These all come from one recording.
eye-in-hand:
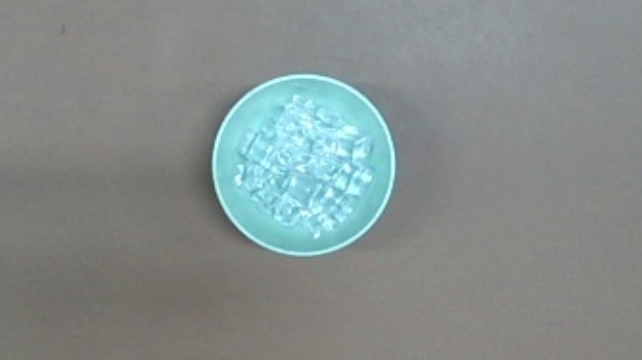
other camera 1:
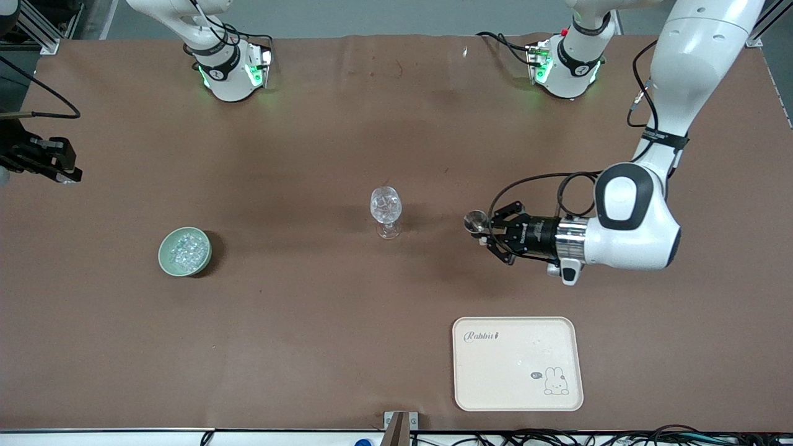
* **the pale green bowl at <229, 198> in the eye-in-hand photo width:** 0.140 metres
